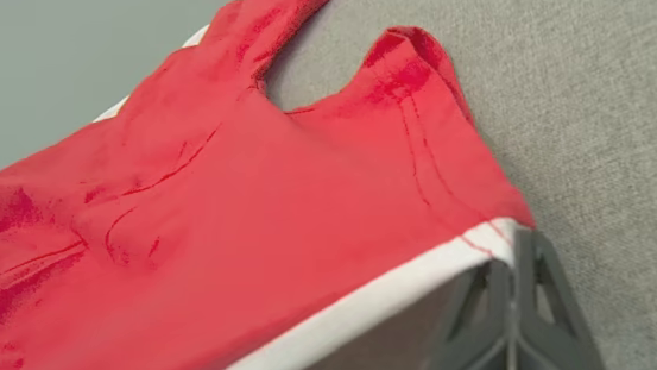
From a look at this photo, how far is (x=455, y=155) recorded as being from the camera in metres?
0.162

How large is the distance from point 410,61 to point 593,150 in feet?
0.259

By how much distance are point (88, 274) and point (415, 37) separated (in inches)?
6.73

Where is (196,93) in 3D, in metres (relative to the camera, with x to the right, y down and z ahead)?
(-0.058, -0.042, 0.300)

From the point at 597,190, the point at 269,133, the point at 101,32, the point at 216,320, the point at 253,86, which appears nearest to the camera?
the point at 597,190

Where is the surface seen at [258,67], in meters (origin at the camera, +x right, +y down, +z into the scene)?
(-0.029, -0.053, 0.283)

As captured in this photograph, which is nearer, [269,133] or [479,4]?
[479,4]

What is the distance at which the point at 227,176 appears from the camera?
9.39 inches

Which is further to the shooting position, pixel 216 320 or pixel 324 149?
pixel 324 149

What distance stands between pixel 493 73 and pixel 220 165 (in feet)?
0.385

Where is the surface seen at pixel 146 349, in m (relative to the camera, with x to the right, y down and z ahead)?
(-0.054, 0.050, 0.198)

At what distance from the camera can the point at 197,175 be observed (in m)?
0.256

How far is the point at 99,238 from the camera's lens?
0.275 m

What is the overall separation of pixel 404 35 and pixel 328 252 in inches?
3.27

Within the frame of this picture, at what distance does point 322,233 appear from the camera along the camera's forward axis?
0.176 metres

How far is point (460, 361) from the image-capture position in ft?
0.236

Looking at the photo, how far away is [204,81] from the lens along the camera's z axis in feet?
0.980

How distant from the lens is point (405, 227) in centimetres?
15.3

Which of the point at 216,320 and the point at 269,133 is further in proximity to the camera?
the point at 269,133

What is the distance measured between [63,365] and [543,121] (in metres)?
0.178

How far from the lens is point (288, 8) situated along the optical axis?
0.967ft

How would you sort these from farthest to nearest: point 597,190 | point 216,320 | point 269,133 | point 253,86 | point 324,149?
point 253,86
point 269,133
point 324,149
point 216,320
point 597,190

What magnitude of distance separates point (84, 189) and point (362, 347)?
190mm
